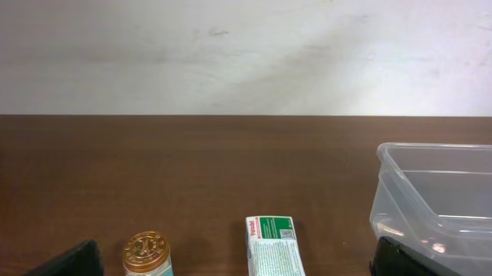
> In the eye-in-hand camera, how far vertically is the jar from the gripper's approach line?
down 4.5 inches
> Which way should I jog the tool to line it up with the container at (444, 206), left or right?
right
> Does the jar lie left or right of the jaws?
left
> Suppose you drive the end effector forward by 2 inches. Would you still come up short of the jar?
yes
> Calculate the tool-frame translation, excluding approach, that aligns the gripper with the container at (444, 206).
right 10.0 inches and down 5.4 inches
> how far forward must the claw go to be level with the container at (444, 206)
8.3 inches
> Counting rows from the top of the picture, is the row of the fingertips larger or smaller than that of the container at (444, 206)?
larger
